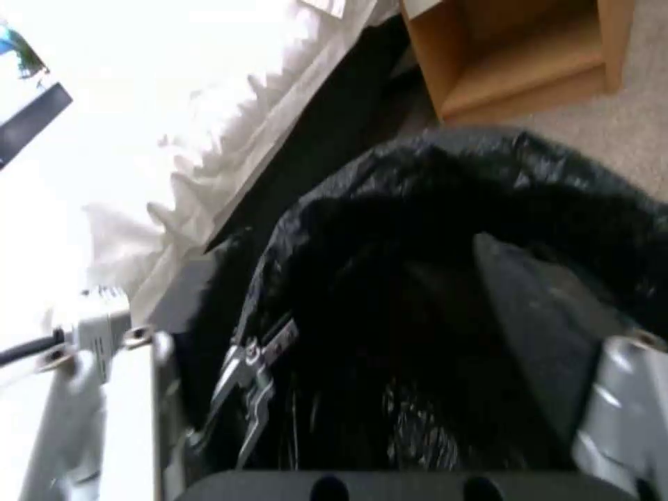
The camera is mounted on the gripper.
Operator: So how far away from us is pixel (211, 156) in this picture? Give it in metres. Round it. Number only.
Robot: 0.57
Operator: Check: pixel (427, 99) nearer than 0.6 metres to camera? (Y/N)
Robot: N
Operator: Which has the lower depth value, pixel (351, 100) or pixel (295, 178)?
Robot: pixel (295, 178)
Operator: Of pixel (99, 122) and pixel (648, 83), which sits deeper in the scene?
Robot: pixel (648, 83)
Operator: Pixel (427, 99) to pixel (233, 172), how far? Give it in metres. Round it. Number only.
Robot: 0.86
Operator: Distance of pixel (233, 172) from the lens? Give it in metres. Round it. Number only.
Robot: 0.61
